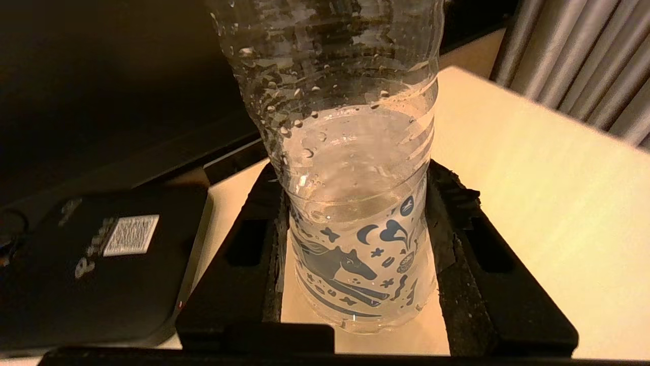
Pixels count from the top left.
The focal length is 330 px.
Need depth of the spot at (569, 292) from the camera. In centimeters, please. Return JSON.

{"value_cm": 19.2}

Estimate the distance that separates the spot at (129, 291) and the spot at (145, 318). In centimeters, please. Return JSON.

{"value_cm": 1.9}

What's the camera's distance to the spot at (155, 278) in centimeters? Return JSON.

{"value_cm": 17.0}

